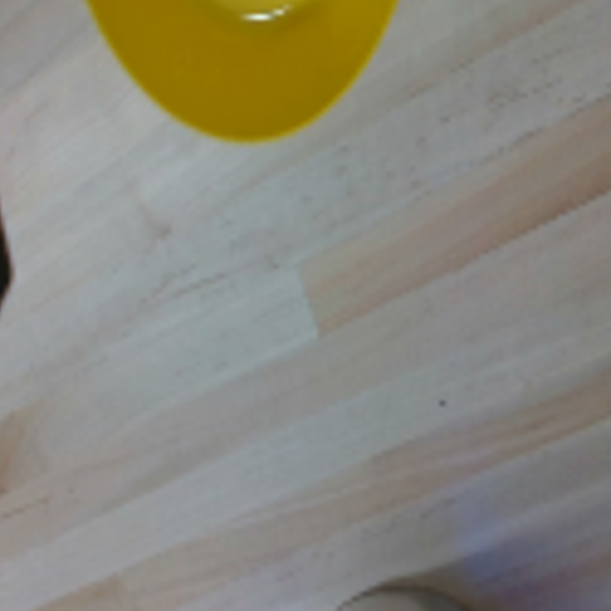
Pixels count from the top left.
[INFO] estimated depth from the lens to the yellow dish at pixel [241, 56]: 9.2in
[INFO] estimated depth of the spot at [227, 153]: 10.4in
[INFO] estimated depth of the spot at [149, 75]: 8.7in
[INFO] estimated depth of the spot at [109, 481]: 13.8in
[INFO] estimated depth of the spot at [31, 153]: 10.5in
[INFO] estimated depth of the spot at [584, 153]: 10.4in
